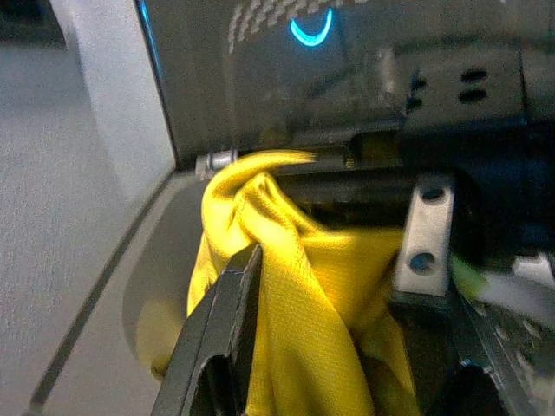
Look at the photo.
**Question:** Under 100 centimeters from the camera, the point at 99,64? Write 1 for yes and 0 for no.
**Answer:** 1

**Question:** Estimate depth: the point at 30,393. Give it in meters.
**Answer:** I'd say 0.159 meters.

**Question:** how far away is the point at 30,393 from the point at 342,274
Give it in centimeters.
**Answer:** The distance is about 15.6 centimeters.

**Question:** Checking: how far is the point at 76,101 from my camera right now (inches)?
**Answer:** Looks like 20.4 inches.

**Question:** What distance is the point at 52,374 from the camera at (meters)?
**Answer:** Around 0.169 meters.

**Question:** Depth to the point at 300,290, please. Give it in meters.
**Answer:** Somewhere near 0.099 meters.

